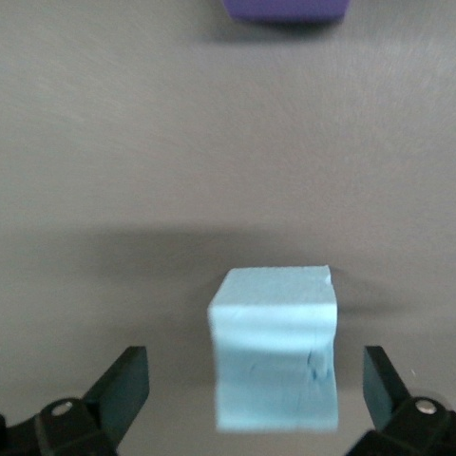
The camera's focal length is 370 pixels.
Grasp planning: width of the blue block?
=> about 2.0 in
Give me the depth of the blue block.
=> about 6.2 in
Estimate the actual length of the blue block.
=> about 3.2 in
